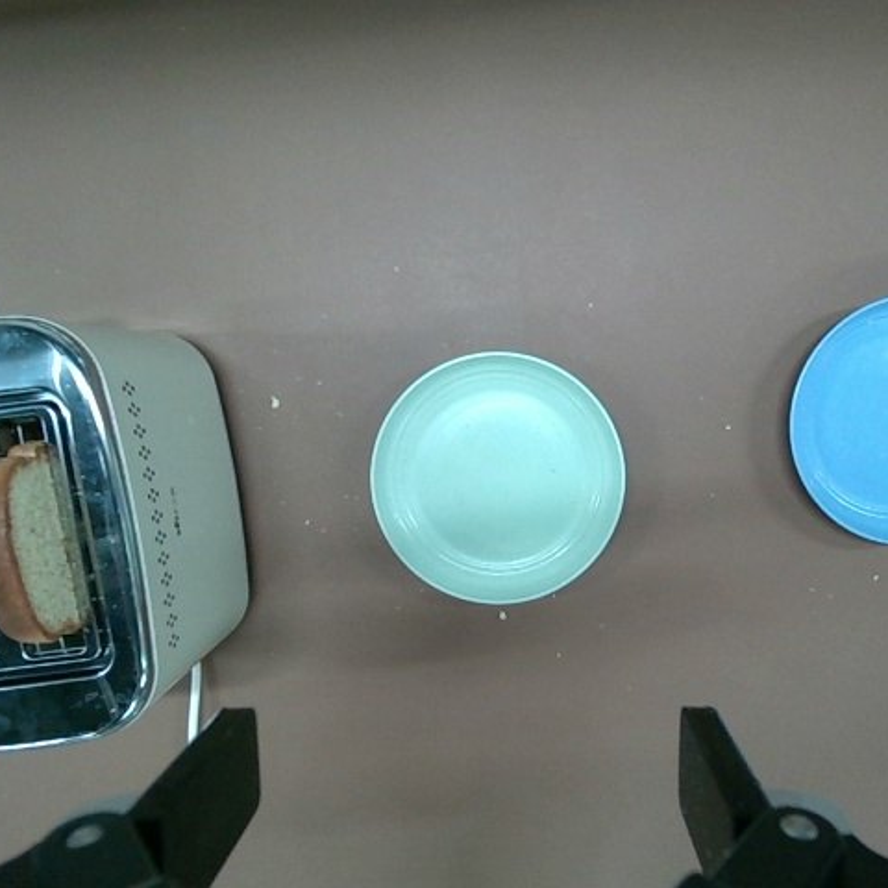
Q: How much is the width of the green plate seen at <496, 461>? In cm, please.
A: 19.8 centimeters
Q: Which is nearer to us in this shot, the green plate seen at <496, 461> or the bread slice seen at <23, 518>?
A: the bread slice
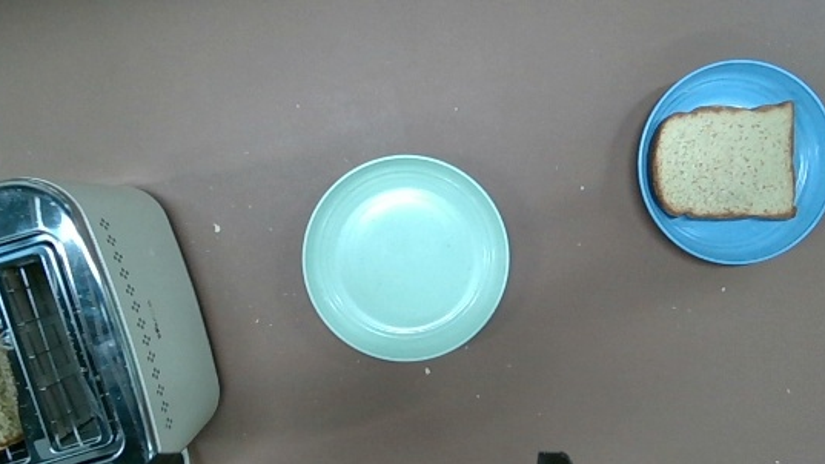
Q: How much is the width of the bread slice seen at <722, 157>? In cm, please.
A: 13.7 centimeters
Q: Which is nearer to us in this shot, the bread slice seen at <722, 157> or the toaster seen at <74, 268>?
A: the toaster
